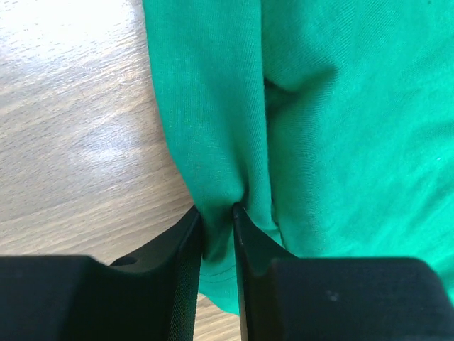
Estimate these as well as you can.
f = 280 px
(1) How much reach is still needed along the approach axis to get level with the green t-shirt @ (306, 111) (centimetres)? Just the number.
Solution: 1
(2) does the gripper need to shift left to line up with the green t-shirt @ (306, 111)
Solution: No.
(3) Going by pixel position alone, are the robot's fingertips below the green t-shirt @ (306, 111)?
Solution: Yes.
